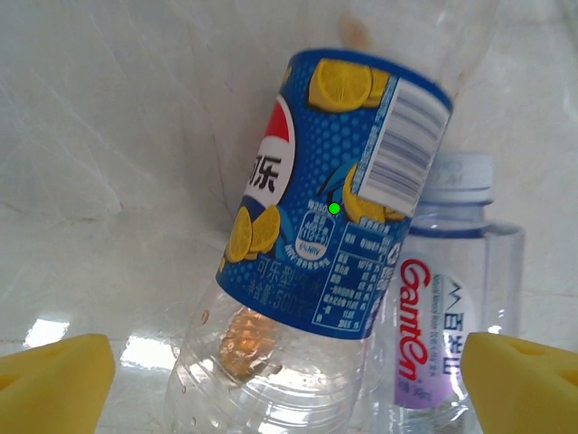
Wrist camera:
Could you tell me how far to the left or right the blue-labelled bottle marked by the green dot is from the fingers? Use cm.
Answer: 1.3 cm to the right.
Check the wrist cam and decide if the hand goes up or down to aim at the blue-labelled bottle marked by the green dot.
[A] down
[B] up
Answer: [B] up
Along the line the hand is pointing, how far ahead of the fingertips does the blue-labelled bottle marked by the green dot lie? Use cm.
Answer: 2.0 cm.
